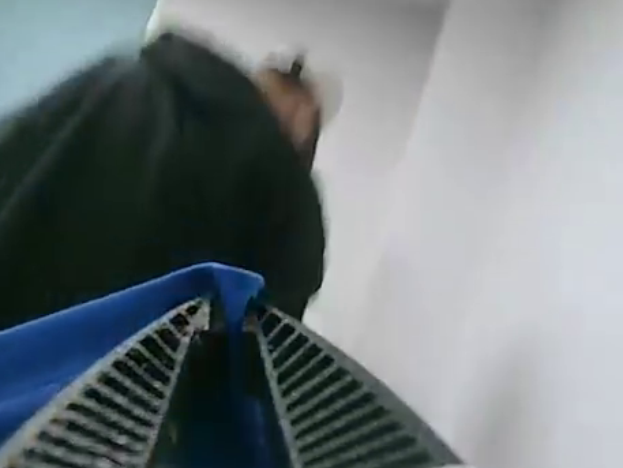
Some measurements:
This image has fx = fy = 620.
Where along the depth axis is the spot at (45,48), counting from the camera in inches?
59.9 inches

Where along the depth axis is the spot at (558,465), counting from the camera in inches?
31.3 inches

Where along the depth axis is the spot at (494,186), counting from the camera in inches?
48.4 inches

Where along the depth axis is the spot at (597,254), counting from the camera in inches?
33.5 inches

